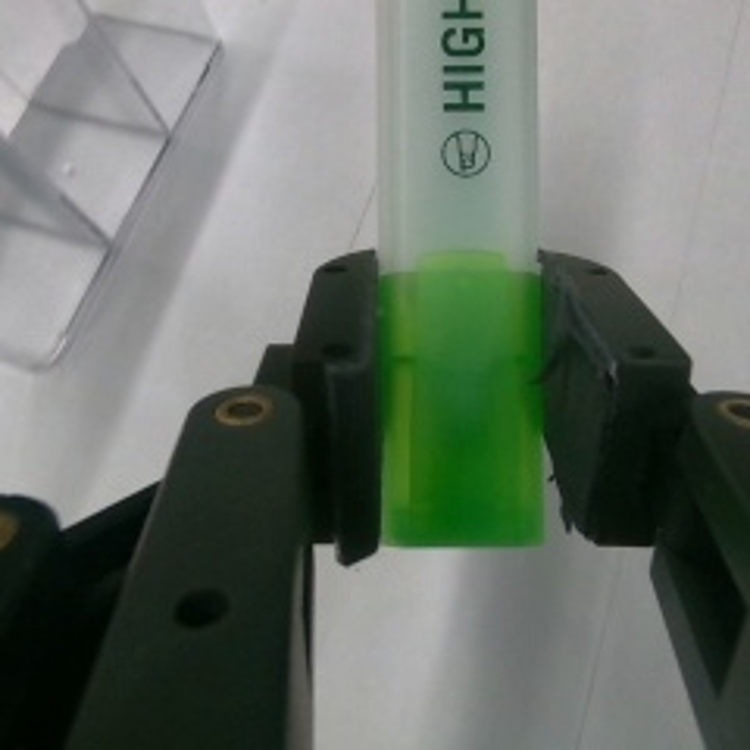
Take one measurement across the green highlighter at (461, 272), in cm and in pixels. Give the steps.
Physical size ≈ 2.1 cm
Opposite edges: (383, 274), (536, 272)
Apparent size = sqrt((536 - 383)^2 + (274 - 272)^2) = 153 px
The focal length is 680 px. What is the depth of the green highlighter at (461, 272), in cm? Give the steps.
Depth = focal length * physical size / apparent size = 680 * 2.1 / 153 = 9.3 cm
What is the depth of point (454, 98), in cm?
9.3
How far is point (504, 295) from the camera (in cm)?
9.2
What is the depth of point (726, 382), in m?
0.17
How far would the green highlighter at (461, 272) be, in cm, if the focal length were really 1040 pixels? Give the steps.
Depth = focal length * physical size / apparent size = 1040 * 2.1 / 153 = 14.3 cm
